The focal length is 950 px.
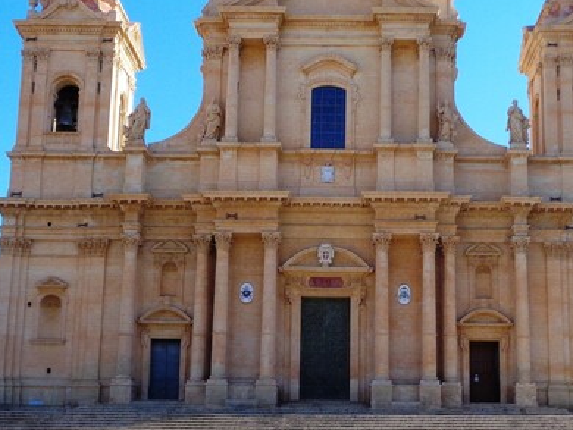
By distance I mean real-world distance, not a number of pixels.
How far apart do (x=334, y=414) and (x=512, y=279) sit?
28.1 feet

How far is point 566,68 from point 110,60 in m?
16.0

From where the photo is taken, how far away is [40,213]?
3261 centimetres

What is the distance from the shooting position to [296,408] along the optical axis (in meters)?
28.8

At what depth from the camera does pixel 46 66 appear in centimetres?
3456

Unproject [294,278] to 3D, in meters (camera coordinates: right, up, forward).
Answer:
(0.28, -2.09, 31.15)

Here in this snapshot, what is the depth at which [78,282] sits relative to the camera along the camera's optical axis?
3203cm

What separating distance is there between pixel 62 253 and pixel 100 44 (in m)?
7.66

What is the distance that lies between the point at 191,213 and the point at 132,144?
3.07 meters

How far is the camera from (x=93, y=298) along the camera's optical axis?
104 feet

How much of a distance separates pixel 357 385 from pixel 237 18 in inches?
517

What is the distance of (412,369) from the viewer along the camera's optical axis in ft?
98.9

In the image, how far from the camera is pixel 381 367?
29.4 meters

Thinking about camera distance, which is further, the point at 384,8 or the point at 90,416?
the point at 384,8

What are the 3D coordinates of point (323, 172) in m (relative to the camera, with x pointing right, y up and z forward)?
(1.28, 1.42, 32.04)

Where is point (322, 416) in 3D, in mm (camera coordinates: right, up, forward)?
(952, -5350, 24800)

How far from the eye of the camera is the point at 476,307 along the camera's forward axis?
1208 inches

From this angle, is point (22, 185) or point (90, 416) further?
point (22, 185)

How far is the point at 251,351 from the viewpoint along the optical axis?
101 feet

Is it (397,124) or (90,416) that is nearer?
(90,416)

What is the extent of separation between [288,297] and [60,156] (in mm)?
9308
